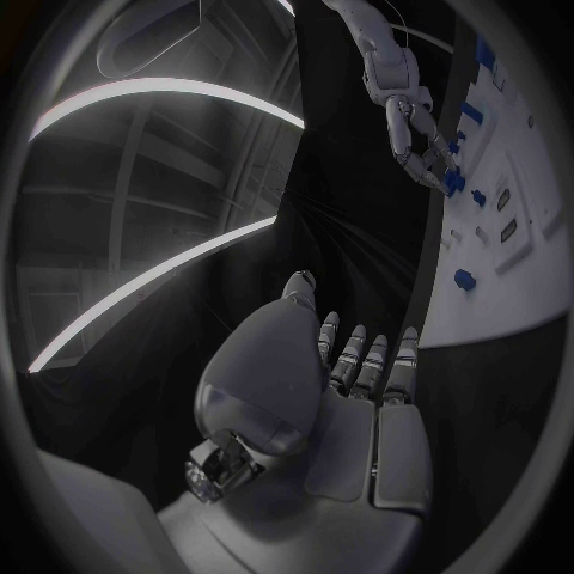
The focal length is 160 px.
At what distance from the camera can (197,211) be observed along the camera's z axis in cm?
223.6

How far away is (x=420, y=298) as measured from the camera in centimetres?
25.8

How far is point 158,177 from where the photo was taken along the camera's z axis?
1.416 m

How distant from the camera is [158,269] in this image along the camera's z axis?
121.5cm

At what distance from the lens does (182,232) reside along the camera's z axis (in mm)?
2160

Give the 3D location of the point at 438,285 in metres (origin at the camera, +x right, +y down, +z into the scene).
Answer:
(0.231, -0.004, 0.194)

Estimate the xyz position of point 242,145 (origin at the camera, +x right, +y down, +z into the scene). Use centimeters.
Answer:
(-80.7, -192.5, 229.6)

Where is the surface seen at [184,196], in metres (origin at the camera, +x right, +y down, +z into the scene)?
(-1.487, -1.034, 1.899)

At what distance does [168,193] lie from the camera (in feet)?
5.364

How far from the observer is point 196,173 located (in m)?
1.890

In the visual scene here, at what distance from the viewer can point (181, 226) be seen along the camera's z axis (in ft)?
6.886

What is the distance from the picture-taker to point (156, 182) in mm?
1414
